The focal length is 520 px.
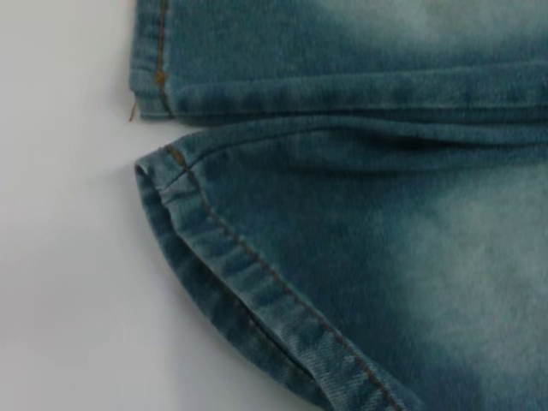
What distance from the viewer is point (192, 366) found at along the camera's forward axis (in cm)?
16.2

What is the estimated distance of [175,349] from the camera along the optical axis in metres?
0.16

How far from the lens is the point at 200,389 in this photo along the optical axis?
0.527 ft

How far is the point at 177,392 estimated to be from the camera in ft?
0.53

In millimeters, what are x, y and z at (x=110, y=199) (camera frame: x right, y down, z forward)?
(-53, -3, 174)

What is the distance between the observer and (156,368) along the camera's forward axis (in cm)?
16.3

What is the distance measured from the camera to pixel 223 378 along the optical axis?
161 millimetres

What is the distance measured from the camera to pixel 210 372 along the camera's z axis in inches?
6.36

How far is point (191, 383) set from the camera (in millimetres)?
161

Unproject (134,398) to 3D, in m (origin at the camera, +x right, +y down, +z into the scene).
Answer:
(-0.041, 0.059, 0.161)

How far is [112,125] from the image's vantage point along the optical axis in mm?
180
